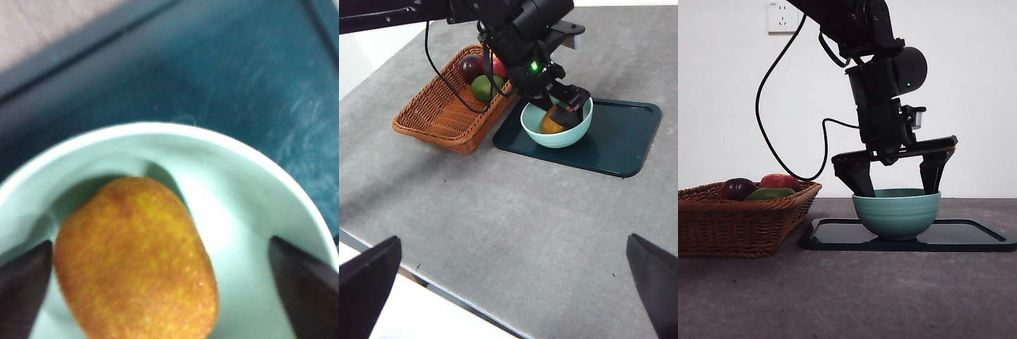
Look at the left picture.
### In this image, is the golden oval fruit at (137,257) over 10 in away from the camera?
No.

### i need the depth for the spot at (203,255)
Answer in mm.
122 mm.

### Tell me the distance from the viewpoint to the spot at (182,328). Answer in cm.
11 cm.

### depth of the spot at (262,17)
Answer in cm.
16 cm.

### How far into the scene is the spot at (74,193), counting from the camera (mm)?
136 mm.

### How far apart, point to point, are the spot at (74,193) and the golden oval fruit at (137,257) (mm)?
44 mm.

